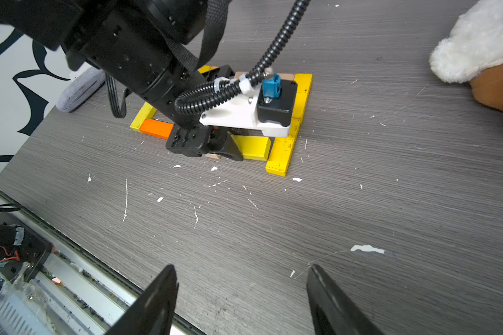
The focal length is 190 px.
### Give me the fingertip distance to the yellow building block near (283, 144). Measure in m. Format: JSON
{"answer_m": 0.214}

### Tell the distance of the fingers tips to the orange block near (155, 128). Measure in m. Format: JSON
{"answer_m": 0.359}

